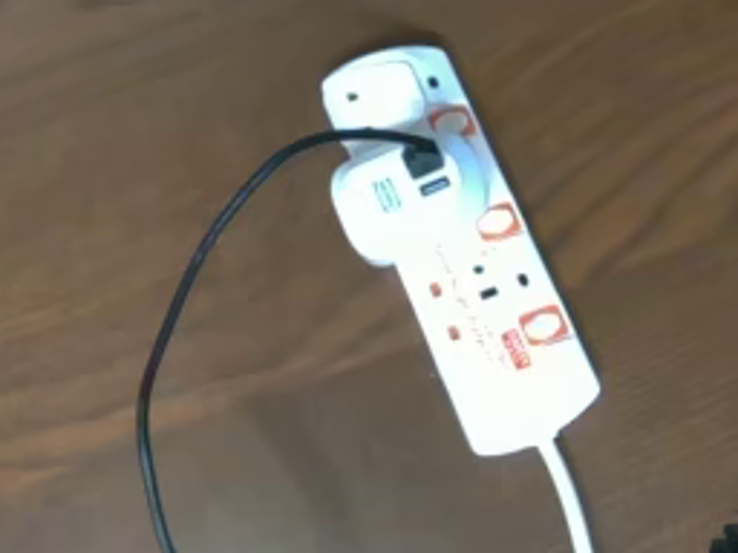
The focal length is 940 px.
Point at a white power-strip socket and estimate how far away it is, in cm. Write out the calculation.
Pixel: (494, 318)
Edge pixels: (358, 62), (542, 443)
Span in pixels = √((542 − 358)² + (443 − 62)²) = 423 px
True span ≈ 20.8 cm
Depth = focal length × true span ÷ span in pixels = 940 × 20.8 ÷ 423 = 46.2 cm
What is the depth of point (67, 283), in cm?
52.7
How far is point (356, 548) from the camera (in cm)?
46.4
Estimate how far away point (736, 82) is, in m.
0.47
